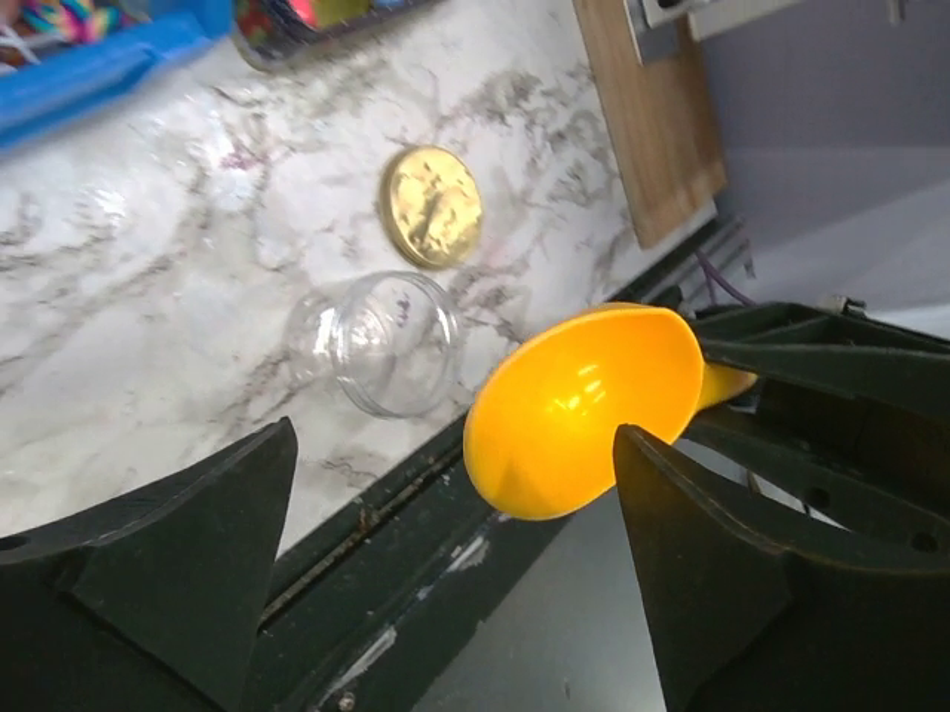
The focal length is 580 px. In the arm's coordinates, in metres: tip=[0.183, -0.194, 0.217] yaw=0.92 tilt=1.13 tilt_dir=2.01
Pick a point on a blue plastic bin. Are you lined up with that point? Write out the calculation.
Blue plastic bin: pixel (80, 80)
Spot straight below the gripper: (453, 436)
Gap right in the picture ~ -0.060 m
Gap up in the picture ~ 0.130 m
Picture right, in the arm's axes = (cos(yaw), sin(yaw)) = (cos(0.92), sin(0.92)) = (0.606, 0.796)
Picture up, in the arm's axes = (-sin(yaw), cos(yaw)) = (-0.796, 0.606)
Move = gap right * picture right + gap up * picture up = -0.060 * (0.606, 0.796) + 0.130 * (-0.796, 0.606) = (-0.140, 0.031) m
New position = tip + move = (0.183, -0.194) + (-0.140, 0.031) = (0.043, -0.163) m
Length of the move = sqrt((-0.140)**2 + 0.031**2) = 0.143 m
Lined up (within 0.02 m)? 0.143 >= 0.02, so no
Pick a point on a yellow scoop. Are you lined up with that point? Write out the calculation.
Yellow scoop: pixel (621, 364)
Spot straight below the gripper: (453, 436)
Gap right in the picture ~ 0.069 m
Gap up in the picture ~ 0.022 m
Picture right, in the arm's axes = (cos(yaw), sin(yaw)) = (cos(0.92), sin(0.92)) = (0.606, 0.796)
Picture up, in the arm's axes = (-sin(yaw), cos(yaw)) = (-0.796, 0.606)
Move = gap right * picture right + gap up * picture up = 0.069 * (0.606, 0.796) + 0.022 * (-0.796, 0.606) = (0.024, 0.068) m
New position = tip + move = (0.183, -0.194) + (0.024, 0.068) = (0.207, -0.126) m
Length of the move = sqrt(0.024**2 + 0.068**2) = 0.072 m
Lined up (within 0.02 m)? 0.072 >= 0.02, so no
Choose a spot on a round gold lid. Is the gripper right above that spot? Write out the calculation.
Round gold lid: pixel (431, 200)
Spot straight below the gripper: (453, 436)
Gap right in the picture ~ 0.149 m (measured in the arm's xy plane; from this camera angle, the point appears left of the landing spot)
Gap up in the picture ~ 0.144 m
Picture right, in the arm's axes = (cos(yaw), sin(yaw)) = (cos(0.92), sin(0.92)) = (0.606, 0.796)
Picture up, in the arm's axes = (-sin(yaw), cos(yaw)) = (-0.796, 0.606)
Move = gap right * picture right + gap up * picture up = 0.149 * (0.606, 0.796) + 0.144 * (-0.796, 0.606) = (-0.024, 0.206) m
New position = tip + move = (0.183, -0.194) + (-0.024, 0.206) = (0.159, 0.012) m
Length of the move = sqrt((-0.024)**2 + 0.206**2) = 0.207 m
Lined up (within 0.02 m)? 0.207 >= 0.02, so no
